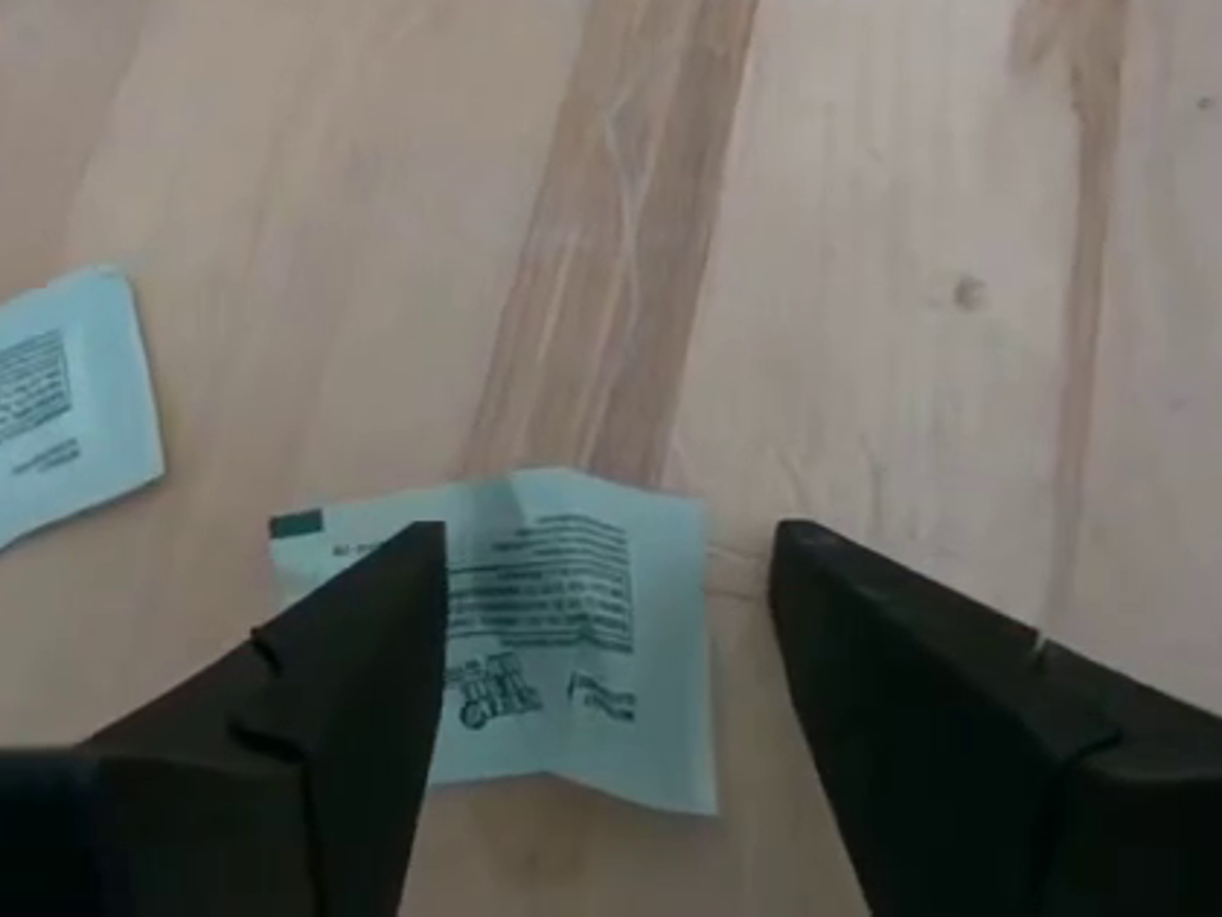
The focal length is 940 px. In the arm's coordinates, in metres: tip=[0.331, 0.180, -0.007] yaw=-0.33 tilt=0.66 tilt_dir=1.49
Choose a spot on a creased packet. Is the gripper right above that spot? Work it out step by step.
Creased packet: at (557, 618)
Going straight down, the gripper lands at: (611, 561)
Offset right in the image: about -0.006 m
Offset up in the image: about -0.006 m
Image right, in the arm's axes = (cos(yaw), sin(yaw)) = (cos(-0.33), sin(-0.33)) = (0.946, -0.324)
Image up, in the arm's axes = (-sin(yaw), cos(yaw)) = (0.324, 0.946)
Move = offset right * image right + offset up * image up = -0.006 * (0.946, -0.324) + (-0.006) * (0.324, 0.946) = (-0.008, -0.004) m
Target = tip + move = (0.331, 0.180) + (-0.008, -0.004) = (0.323, 0.176) m
Length of the move = sqrt((-0.008)^2 + (-0.004)^2) = 0.009 m
Lined up (within 0.02 m)? 0.009 < 0.02, so yes
